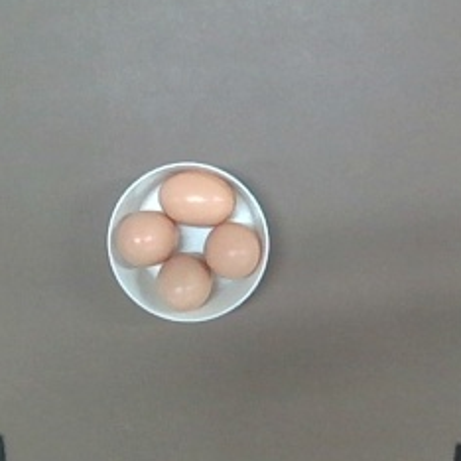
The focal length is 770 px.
Q1. Is the orange-brown egg @ x=184, y=278 more likely than the white bowl @ x=138, y=197 to fit entirely within the robot hand?
(A) yes
(B) no
A1. (A)

Q2. In a smallest-to-largest lineup, would putting the white bowl @ x=138, y=197 after the orange-brown egg @ x=184, y=278 be a mistake?
(A) yes
(B) no
A2. (B)

